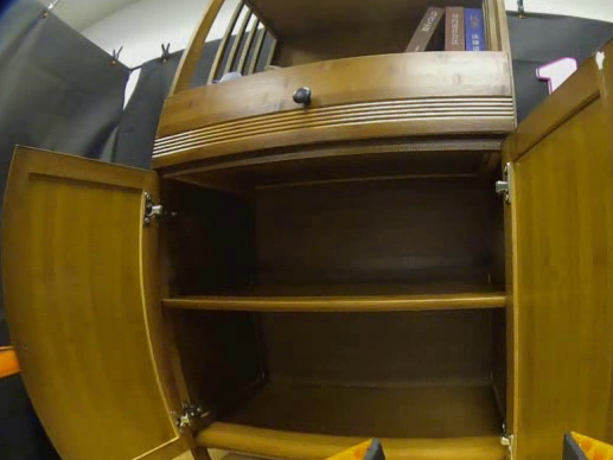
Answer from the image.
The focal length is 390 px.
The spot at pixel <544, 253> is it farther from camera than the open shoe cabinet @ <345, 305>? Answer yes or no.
No.
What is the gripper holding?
Nothing
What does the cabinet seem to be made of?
The cabinet seems to be made of wood.
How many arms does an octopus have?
An octopus has eight arms.
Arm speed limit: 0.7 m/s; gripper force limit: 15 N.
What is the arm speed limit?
0.7 m/s
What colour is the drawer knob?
The drawer knob is black.
